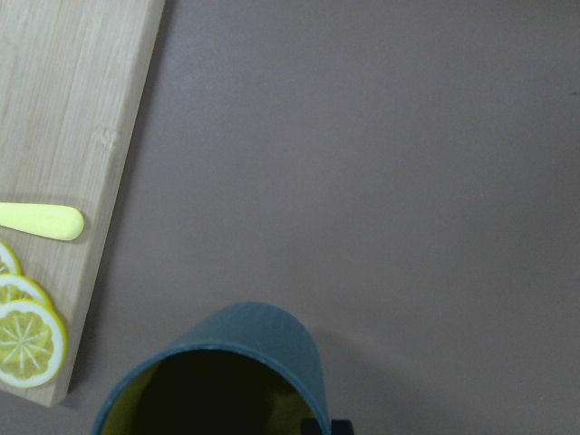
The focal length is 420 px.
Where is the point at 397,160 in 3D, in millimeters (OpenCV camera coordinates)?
(67, -35, 265)

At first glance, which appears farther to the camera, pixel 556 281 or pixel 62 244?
pixel 62 244

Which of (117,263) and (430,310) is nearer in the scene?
(430,310)

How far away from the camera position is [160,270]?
0.29m

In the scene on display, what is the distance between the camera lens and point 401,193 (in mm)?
264

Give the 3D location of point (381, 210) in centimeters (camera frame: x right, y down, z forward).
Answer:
(5.8, -0.3, 26.6)

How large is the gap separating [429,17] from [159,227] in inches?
8.73

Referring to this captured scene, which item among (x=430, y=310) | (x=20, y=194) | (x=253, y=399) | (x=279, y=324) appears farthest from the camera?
(x=20, y=194)

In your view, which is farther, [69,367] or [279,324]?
[69,367]

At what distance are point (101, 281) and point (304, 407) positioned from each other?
167mm

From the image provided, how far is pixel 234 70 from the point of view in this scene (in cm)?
28.0

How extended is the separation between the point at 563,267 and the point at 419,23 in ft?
0.57

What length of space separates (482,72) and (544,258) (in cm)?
11.9

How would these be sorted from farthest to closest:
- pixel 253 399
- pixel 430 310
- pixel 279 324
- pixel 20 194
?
pixel 20 194
pixel 430 310
pixel 253 399
pixel 279 324

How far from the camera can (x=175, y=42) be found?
286mm

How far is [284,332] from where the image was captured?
7.61 inches

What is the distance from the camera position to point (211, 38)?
28.2cm

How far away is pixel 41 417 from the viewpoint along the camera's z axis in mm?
302

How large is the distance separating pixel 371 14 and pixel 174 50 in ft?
0.44

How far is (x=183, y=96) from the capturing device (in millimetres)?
285

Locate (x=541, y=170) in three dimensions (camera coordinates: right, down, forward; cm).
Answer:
(15.1, -2.7, 25.2)

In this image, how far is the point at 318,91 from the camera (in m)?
0.27

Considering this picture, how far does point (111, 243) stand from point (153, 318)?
0.197 ft
